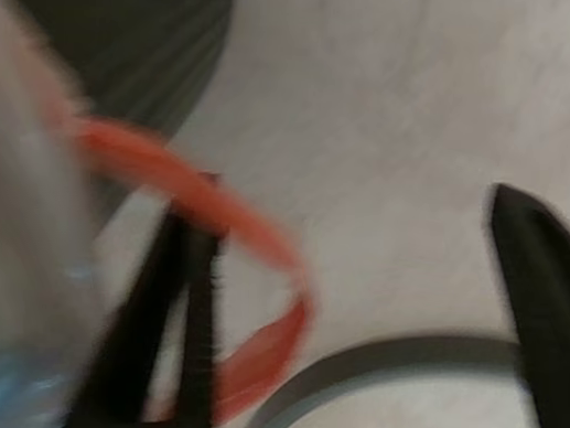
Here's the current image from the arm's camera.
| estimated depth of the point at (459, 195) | 272 mm |
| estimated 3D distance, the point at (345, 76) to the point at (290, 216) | 62 mm |
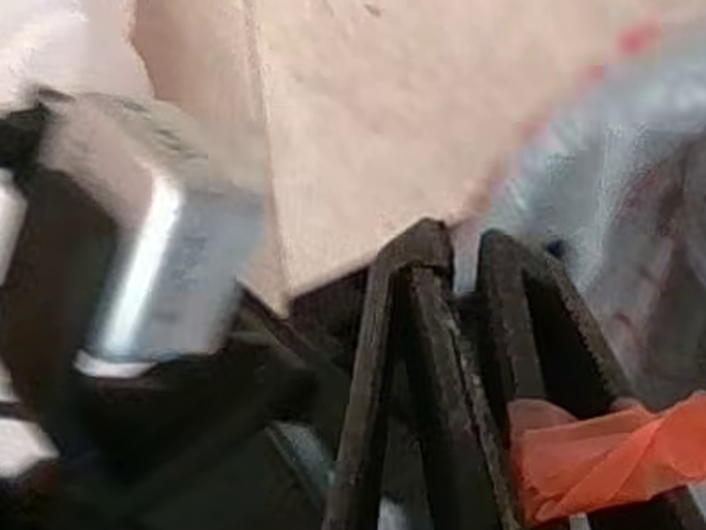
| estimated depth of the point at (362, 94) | 591 mm |
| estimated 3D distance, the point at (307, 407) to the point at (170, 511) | 39 mm |
